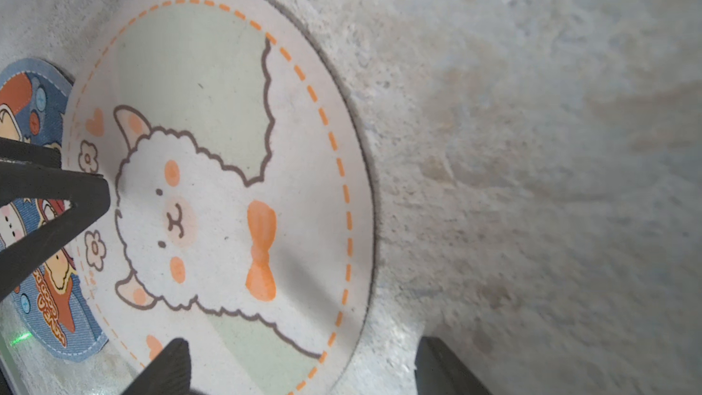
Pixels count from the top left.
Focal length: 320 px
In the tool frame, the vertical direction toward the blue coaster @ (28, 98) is up.
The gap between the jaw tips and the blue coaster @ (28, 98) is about 227 millimetres.
